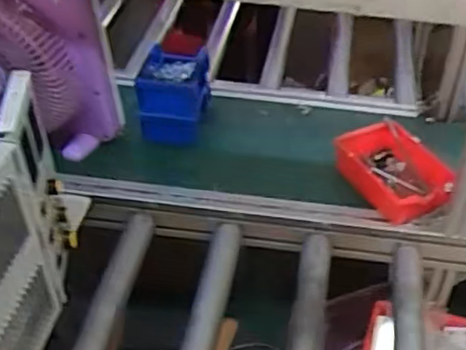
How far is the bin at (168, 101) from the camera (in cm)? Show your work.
Opposite edges: (159, 45), (159, 144)
True size ≈ 18.9 cm
Apparent size = 144 - 45 = 99 px
Focal length ≈ 640 px
Distance from the camera = focal length * true size / apparent size = 640 * 18.9 / 99 = 122.2 cm
